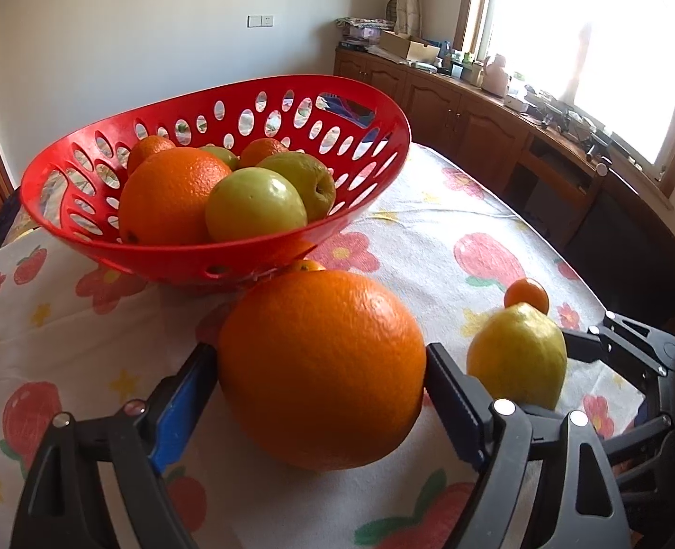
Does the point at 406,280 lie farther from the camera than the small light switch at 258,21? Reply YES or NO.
NO
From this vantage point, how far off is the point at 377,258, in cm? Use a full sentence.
The camera sees the point at 377,258 at a depth of 22 centimetres.
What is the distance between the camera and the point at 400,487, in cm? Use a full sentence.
Looking through the camera, the point at 400,487 is about 12 centimetres away.
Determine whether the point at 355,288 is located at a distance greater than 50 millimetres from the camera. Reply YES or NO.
YES
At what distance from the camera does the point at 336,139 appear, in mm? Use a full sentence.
The z-distance from the camera to the point at 336,139 is 230 millimetres.
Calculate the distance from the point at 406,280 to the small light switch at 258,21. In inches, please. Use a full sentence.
Between the point at 406,280 and the small light switch at 258,21, the distance is 80 inches.
